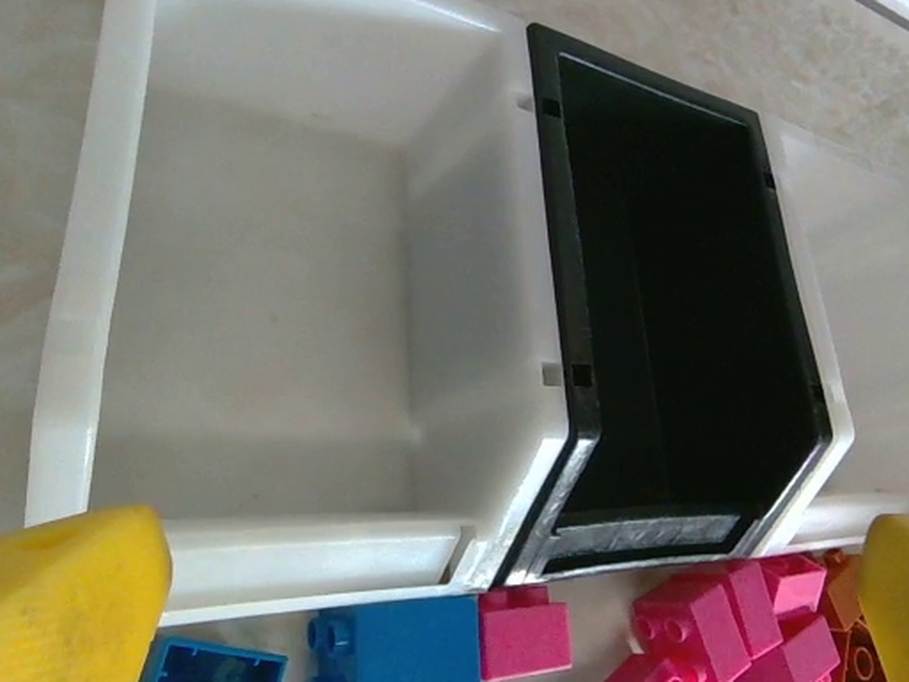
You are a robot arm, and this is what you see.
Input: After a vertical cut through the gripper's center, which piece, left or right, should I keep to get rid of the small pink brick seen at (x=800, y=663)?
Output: left
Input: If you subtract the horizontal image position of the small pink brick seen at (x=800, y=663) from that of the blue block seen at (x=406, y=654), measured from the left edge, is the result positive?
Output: no
